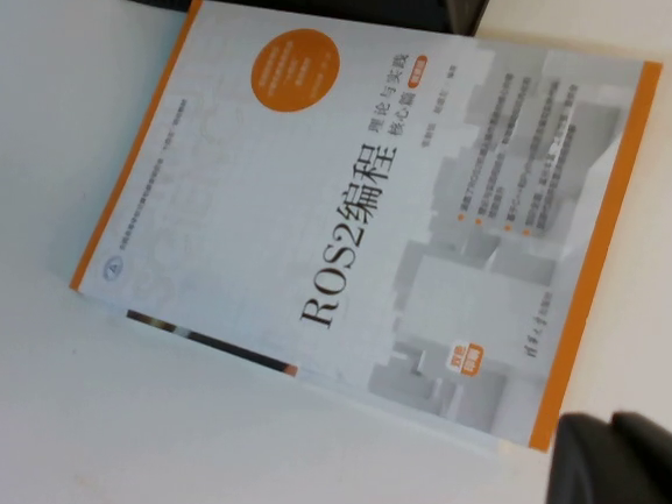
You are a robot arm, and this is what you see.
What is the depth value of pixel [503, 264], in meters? 0.329 meters.
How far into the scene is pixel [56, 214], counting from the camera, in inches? 17.5 inches.
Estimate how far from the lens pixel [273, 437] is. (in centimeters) 36.0 centimeters.
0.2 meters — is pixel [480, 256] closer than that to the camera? No.
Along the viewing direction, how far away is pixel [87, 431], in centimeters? 39.1 centimeters.
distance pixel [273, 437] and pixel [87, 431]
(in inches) 4.3 inches.
